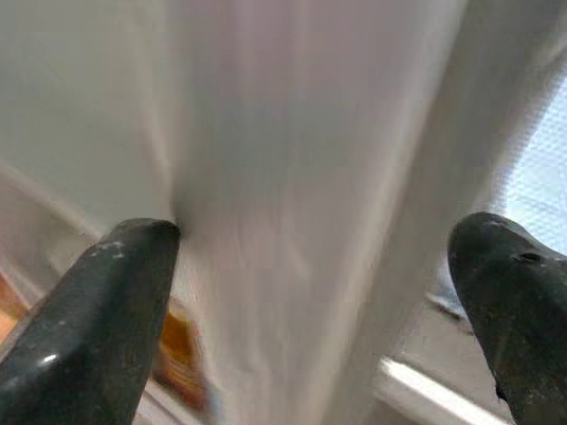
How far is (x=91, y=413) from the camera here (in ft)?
0.20

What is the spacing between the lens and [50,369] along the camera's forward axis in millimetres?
56

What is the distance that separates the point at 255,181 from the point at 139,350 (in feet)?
0.13

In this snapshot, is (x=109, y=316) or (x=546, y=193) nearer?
(x=109, y=316)

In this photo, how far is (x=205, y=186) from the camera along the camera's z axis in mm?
98

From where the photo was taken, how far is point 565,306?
64mm

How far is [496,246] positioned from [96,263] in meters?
0.07

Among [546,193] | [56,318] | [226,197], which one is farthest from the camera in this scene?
[546,193]

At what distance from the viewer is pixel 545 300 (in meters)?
0.07

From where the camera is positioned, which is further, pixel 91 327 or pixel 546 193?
pixel 546 193

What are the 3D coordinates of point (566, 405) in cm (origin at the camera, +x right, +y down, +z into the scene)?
(4.2, 2.9, 6.3)

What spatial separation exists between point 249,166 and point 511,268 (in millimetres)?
54

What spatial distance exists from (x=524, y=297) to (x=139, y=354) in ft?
0.22

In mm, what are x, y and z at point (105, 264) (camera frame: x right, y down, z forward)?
(-29, 9, 70)

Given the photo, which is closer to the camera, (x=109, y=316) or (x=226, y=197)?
(x=109, y=316)

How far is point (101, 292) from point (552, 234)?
1.330ft

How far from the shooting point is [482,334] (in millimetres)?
85

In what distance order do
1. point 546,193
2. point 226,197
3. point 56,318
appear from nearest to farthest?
point 56,318 → point 226,197 → point 546,193

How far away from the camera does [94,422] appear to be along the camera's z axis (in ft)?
0.20

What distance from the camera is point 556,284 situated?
67 mm

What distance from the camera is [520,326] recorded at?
0.07 m

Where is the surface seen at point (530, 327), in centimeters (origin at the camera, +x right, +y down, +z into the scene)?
(4.2, 1.9, 7.1)

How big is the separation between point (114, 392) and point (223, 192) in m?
0.05
